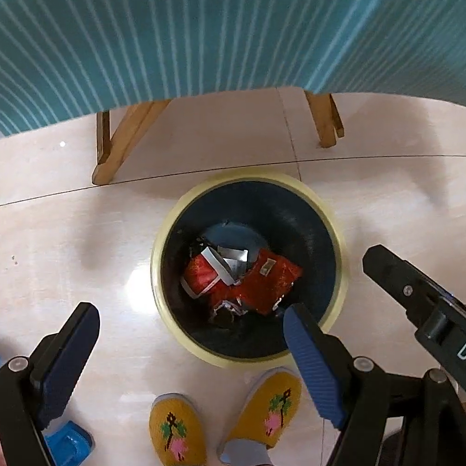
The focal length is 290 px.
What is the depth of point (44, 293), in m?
0.656
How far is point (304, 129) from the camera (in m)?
0.714
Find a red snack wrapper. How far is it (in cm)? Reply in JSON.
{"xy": [271, 277], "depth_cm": 51.7}
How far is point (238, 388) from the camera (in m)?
0.608
